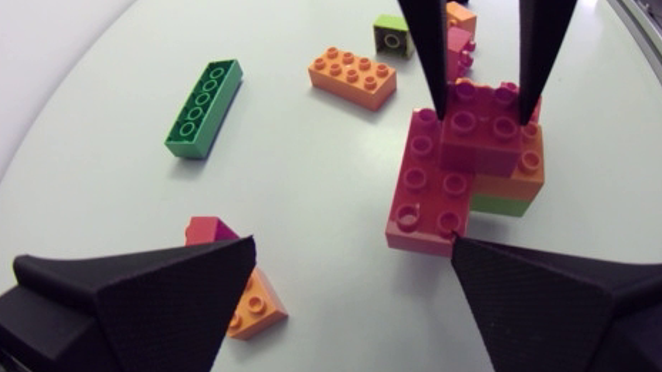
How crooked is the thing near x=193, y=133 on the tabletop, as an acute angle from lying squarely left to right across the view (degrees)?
81

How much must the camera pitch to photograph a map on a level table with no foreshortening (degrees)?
32

